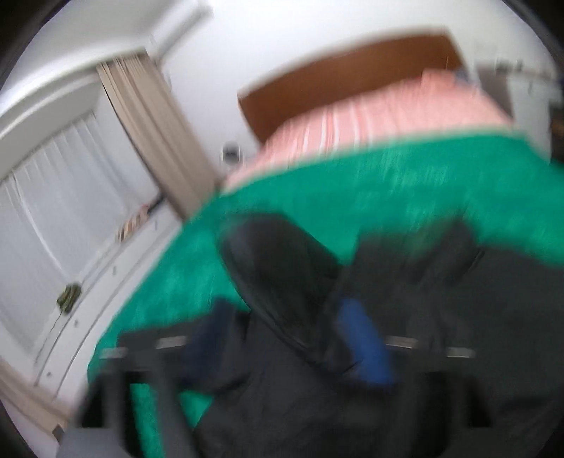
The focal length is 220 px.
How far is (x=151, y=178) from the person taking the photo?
2073 millimetres

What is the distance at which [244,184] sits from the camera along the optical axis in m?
1.040

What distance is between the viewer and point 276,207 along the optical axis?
0.667 metres

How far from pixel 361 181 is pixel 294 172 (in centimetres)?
35.3

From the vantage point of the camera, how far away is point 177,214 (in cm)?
225.3

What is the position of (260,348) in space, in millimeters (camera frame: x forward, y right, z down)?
(277, -34, 148)

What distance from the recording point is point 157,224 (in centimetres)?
203.6

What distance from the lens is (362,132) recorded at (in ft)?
3.161

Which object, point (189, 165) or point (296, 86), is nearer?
point (296, 86)

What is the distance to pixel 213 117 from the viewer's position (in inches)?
76.90

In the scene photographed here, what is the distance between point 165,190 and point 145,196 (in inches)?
10.68

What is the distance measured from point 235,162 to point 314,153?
1310mm

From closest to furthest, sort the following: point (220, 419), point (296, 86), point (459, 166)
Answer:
point (220, 419) < point (459, 166) < point (296, 86)

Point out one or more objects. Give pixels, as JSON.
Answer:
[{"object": "jacket", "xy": [494, 317]}]

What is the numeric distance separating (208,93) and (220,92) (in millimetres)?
151

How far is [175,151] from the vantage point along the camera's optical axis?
6.667 feet

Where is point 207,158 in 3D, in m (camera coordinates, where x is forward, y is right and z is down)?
(2.377, -0.939, -1.028)

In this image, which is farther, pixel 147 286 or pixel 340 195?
pixel 147 286
